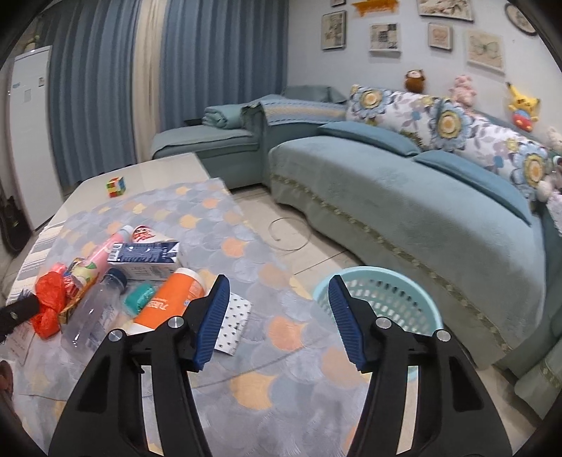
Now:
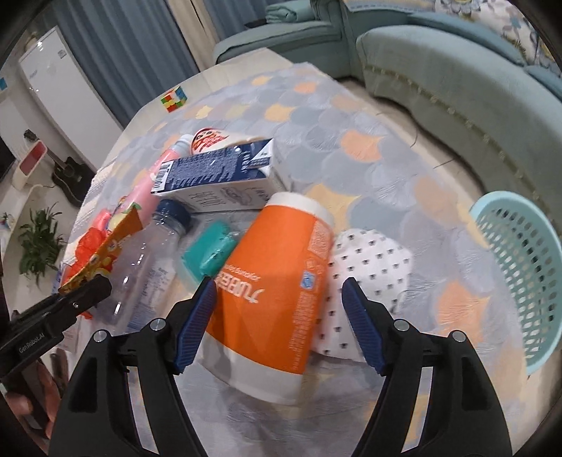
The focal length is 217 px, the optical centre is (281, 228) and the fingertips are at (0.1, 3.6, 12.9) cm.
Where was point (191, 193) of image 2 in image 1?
[132, 266]
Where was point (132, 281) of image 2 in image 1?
[91, 315]
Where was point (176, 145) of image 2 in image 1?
[121, 232]
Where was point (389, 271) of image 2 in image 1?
[234, 309]
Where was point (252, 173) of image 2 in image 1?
[167, 260]
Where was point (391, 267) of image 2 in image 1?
[235, 307]
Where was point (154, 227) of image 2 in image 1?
[106, 283]
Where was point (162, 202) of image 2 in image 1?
[111, 269]
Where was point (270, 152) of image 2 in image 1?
[177, 249]
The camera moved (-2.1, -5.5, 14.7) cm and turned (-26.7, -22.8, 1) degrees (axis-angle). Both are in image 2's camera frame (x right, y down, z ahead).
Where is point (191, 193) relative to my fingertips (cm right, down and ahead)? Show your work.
Match in image 1: (132, 266)
Lens distortion: too large to triangulate
Depth: about 18.3 cm
Right of the camera: about -8.1 cm
Down from the camera: about -3.2 cm
Offset = (right, down, depth) - fingertips = (-8.1, -3.2, 18.3) - (0.1, 3.6, 12.9) = (-8.2, -6.8, 5.4) cm
Would the fingertips close on that exact spot? no
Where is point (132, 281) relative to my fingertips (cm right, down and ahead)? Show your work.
Match in image 1: (91, 315)
Lens distortion: too large to triangulate
Depth: about 15.0 cm
Right of the camera: about -12.7 cm
Down from the camera: about 4.5 cm
Offset = (right, down, depth) - fingertips = (-12.7, 4.5, 15.0) - (0.1, 3.6, 12.9) = (-12.8, 0.9, 2.1) cm
Would the fingertips close on that exact spot? no
